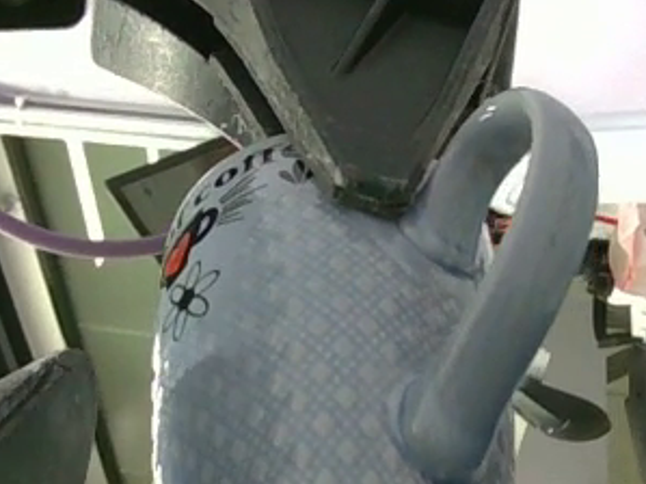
Looking through the camera, the spot at pixel (452, 398) is about 12.5 centimeters away.
From the camera's viewpoint, the closer of the spot at pixel (644, 232) and the spot at pixel (627, 171) is the spot at pixel (627, 171).
Of the pair the spot at pixel (530, 44) and the spot at pixel (180, 27), the one farther out is the spot at pixel (530, 44).
